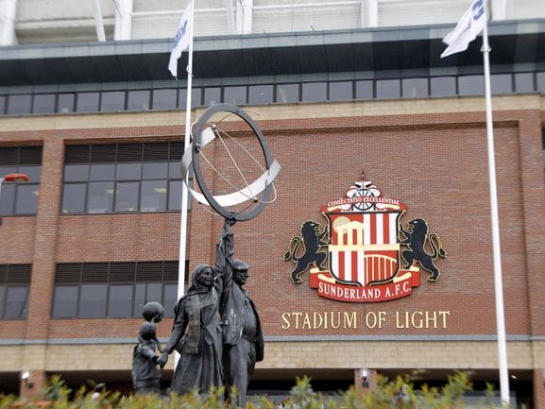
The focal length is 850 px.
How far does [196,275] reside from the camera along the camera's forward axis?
12975mm

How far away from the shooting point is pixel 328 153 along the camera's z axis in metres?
35.2

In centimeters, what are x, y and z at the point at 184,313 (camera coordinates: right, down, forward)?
(-134, 166, 1301)

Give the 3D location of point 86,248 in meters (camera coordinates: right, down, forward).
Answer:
(-7.94, 1.90, 36.32)

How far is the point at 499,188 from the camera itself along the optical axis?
112 feet

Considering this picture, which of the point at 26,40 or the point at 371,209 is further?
the point at 26,40

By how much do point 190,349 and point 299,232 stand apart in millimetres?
22258

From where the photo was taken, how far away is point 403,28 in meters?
35.9

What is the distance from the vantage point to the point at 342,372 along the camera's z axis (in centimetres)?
3396

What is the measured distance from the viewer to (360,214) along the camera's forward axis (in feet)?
113

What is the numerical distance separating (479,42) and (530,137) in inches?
187

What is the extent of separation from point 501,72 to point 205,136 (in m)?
23.2

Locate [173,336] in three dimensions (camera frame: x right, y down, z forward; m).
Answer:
(-1.50, 2.00, 12.86)

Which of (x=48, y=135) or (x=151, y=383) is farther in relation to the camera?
(x=48, y=135)

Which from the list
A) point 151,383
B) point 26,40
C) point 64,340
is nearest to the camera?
point 151,383

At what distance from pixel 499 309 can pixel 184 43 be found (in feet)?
48.6

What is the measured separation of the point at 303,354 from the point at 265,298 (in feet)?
8.88

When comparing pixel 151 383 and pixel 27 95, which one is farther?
pixel 27 95

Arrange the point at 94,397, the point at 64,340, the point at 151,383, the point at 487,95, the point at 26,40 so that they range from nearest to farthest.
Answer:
1. the point at 94,397
2. the point at 151,383
3. the point at 487,95
4. the point at 64,340
5. the point at 26,40

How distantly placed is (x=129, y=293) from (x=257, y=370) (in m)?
6.25

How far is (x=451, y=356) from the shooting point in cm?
3247

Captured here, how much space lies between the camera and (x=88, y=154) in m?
37.8

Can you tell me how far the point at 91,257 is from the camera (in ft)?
119
